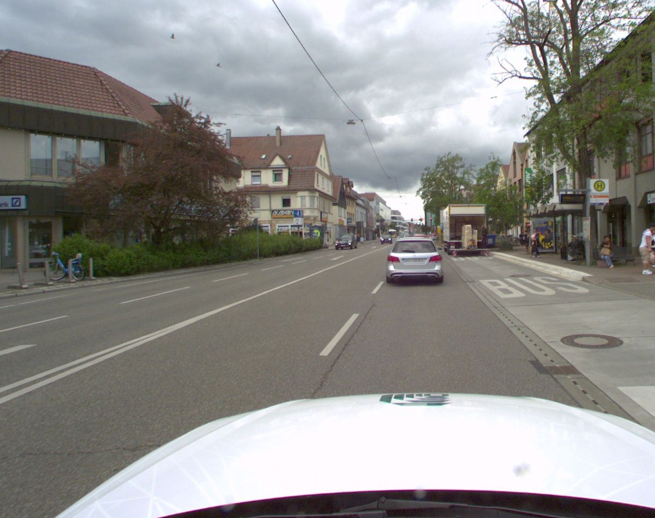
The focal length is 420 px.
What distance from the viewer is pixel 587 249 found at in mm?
14550

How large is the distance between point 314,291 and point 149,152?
14.9m

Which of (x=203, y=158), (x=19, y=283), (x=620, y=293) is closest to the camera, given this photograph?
(x=620, y=293)

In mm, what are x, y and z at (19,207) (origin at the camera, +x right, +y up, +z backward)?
(-13547, 2398, -22242)

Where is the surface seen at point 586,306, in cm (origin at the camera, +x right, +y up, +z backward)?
(511, -95, -757)

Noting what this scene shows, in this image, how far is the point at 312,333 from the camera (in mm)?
6929

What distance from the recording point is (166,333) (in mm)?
7318

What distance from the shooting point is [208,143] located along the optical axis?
21.6m

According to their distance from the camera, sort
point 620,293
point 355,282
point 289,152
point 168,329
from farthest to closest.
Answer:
point 289,152 > point 355,282 > point 620,293 > point 168,329

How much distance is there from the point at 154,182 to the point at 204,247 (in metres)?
6.19

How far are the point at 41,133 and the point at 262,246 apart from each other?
12.9 metres

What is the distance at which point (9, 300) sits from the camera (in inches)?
564

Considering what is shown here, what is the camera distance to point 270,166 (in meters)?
54.8

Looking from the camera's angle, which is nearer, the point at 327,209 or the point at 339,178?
the point at 327,209

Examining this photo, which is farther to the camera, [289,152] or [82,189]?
[289,152]

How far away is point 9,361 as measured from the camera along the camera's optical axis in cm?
627

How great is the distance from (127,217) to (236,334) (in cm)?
1501

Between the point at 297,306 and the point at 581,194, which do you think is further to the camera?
the point at 581,194

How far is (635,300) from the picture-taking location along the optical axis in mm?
7662

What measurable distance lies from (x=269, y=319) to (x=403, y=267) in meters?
5.37

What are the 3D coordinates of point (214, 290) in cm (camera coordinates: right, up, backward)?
(-309, -86, -1320)

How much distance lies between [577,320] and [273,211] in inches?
1965

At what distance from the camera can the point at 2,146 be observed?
23700 mm
